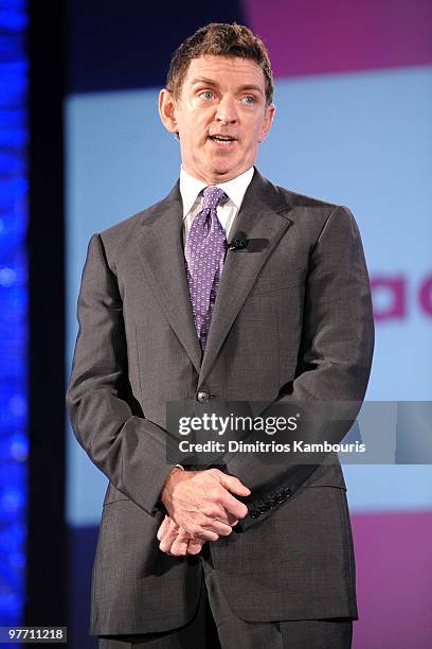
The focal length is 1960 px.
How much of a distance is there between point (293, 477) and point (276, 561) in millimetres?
192

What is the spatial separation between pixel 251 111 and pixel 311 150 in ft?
3.11

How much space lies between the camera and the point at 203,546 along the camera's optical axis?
14.1 feet

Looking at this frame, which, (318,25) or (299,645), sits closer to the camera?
(299,645)

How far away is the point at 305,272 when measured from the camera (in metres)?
4.44

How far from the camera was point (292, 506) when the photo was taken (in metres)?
4.32

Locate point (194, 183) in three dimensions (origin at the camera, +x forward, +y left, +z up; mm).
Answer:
(4734, 52, 339)

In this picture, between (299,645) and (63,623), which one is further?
(63,623)

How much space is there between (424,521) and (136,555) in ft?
4.63

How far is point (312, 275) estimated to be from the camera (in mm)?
4430

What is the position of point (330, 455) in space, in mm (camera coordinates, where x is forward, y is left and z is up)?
(4332, -254, -289)

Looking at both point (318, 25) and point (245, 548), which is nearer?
point (245, 548)

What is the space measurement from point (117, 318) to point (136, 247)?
0.18 meters

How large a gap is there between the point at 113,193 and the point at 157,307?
1.44 m

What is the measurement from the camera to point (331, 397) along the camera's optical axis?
13.8ft

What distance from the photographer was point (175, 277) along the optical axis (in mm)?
4492

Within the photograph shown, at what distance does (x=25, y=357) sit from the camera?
6035mm

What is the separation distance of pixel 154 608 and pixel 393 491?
1.39 metres

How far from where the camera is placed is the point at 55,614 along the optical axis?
5934mm

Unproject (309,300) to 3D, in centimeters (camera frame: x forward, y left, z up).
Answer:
(443, -21, 5)

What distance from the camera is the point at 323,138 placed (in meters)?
5.64
